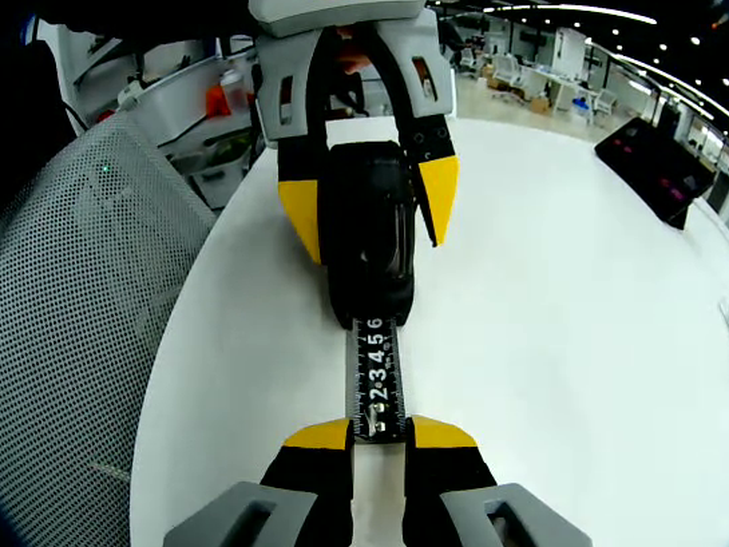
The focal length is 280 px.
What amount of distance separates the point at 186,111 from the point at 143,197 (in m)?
1.05

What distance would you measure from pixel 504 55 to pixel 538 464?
16.193 ft

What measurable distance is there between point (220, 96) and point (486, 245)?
125.9cm

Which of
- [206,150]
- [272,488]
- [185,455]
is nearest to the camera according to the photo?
[272,488]

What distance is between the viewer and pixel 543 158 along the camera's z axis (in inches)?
11.73

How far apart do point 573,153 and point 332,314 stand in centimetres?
43.0

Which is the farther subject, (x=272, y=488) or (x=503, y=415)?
(x=503, y=415)

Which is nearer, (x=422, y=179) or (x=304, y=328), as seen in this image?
(x=422, y=179)

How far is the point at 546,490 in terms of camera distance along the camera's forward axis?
0.09 m

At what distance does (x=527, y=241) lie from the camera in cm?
19.8

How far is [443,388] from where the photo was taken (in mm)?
133

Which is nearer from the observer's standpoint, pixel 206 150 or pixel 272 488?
pixel 272 488

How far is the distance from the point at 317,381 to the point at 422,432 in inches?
2.75

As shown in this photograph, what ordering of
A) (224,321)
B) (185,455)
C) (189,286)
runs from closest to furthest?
1. (185,455)
2. (224,321)
3. (189,286)

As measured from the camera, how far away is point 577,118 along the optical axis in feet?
8.77

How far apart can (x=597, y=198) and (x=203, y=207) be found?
1.459 ft

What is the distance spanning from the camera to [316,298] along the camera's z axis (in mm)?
178

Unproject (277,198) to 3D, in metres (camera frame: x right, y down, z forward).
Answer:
(-0.085, -0.073, 0.262)

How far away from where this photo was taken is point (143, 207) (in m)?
0.20

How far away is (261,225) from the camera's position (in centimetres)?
23.4

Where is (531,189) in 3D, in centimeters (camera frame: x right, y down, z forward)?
(17.1, -8.8, 24.7)

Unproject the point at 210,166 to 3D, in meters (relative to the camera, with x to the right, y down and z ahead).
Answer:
(-0.815, -0.563, 1.264)

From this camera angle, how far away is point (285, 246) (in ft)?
0.70
